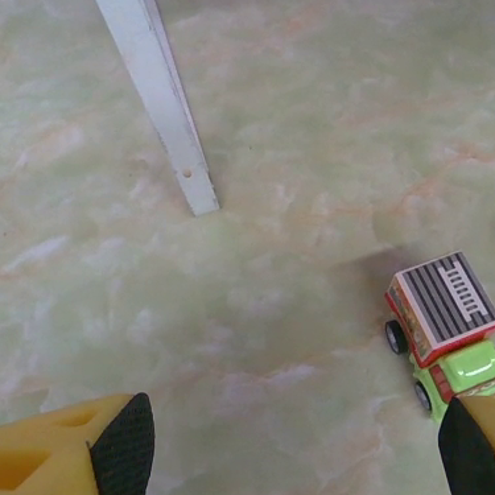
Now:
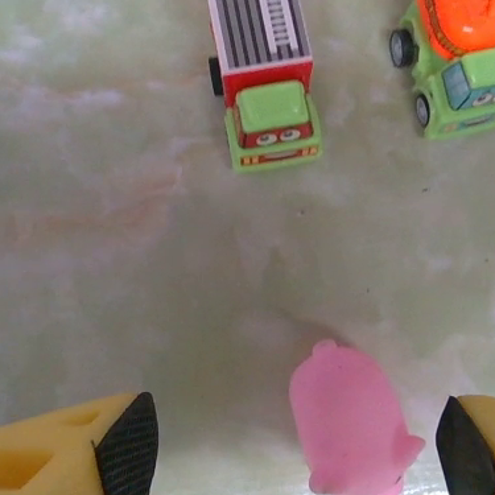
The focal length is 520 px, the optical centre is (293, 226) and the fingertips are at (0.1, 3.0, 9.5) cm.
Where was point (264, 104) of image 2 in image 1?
[467, 366]
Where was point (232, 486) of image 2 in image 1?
out of view
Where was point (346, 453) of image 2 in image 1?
out of view
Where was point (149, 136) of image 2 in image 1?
[345, 401]
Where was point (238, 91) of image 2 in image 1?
[441, 357]
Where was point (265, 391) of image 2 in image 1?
out of view
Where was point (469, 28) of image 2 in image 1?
out of view
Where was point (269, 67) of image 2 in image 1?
[469, 335]
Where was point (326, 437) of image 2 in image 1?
out of view
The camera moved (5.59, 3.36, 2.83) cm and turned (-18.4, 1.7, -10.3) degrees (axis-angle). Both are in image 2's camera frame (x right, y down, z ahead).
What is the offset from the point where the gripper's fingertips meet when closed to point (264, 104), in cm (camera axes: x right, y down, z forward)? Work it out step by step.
Match in image 1: (467, 366)
Lens distortion: small
With the camera's turn undone = (467, 366) rotated by (18.4, -1.7, 10.3) degrees = (431, 222)
Parallax in x = 431 - 264 = 167 px
Pixels from centre = 431 - 293 = 138 px
Depth = (focal length · move right - pixels from centre · move ahead) / parallax = (520 · 5.59 - 138 · 2.83) / 167 = (2906.8 - 390.54) / 167 = 2516.26 / 167 = 15.1 cm
Right of the camera = (x - centre x) · depth / focal length = (264 - 293) · 15.1 / 520 = -0.8 cm
Down from the camera = (y - centre y) · depth / focal length = (104 - 226) · 15.1 / 520 = -3.5 cm
From the fingertips = (right, down, depth) - fingertips = (-0.8, -3.5, 15.1) - (0.1, 3.0, 9.5) = (-0.9, -6.5, 5.6) cm
Would the fingertips close on that exact spot? no
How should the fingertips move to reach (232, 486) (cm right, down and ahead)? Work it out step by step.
Match in image 1: out of view, so can't triangulate
Estimated depth ≈ 16.0 cm
Right of the camera = (x - centre x) · depth / focal length = (232 - 293) · 16.0 / 520 = -1.9 cm
Down from the camera = (y - centre y) · depth / focal length = (486 - 226) · 16.0 / 520 = 8.0 cm
From the fingertips = (right, down, depth) - fingertips = (-1.9, 8.0, 16.0) - (0.1, 3.0, 9.5) = (-2.0, 5.0, 6.5) cm
Would the fingertips close on that exact spot? no
